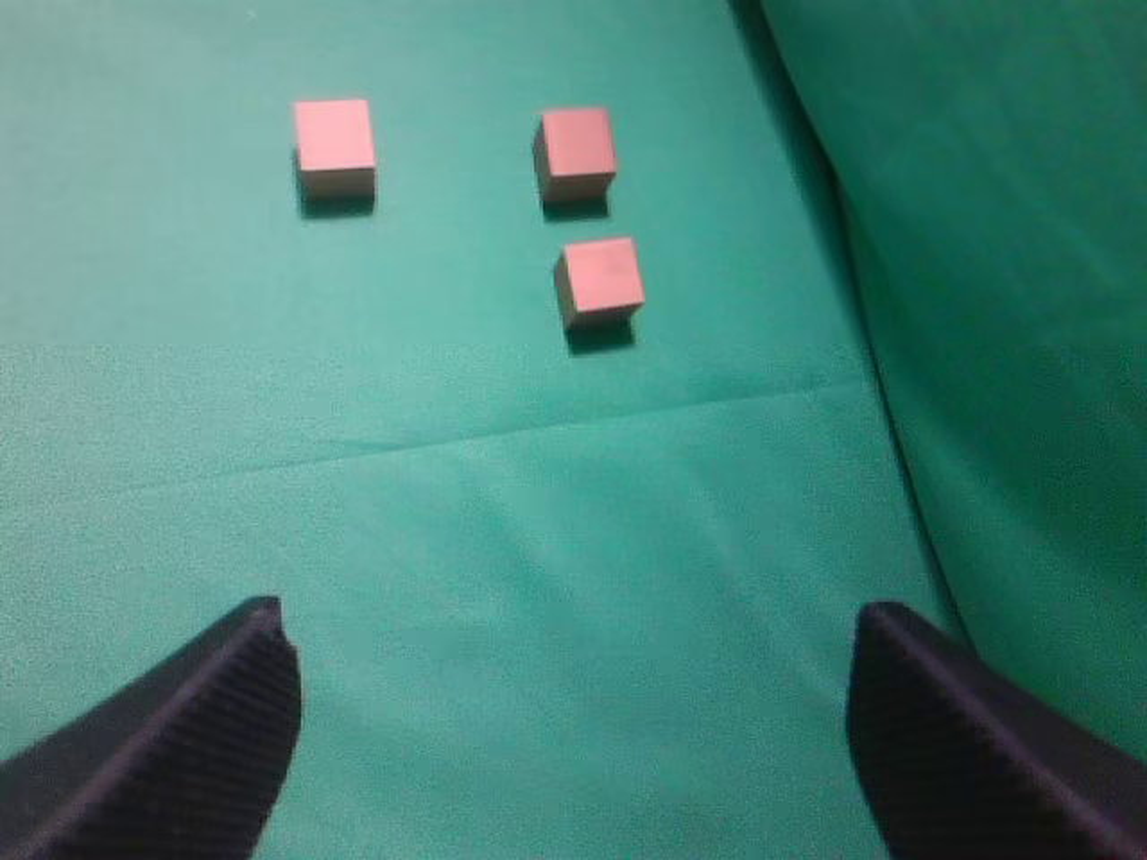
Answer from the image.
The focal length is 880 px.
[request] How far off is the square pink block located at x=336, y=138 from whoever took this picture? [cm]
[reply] 36.4 centimeters
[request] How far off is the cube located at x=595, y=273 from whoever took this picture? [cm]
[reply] 37.4 centimeters
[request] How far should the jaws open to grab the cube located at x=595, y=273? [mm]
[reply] 36 millimeters
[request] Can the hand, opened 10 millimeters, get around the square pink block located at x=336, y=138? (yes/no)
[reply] no
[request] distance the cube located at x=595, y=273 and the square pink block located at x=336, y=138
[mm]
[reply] 120 millimeters
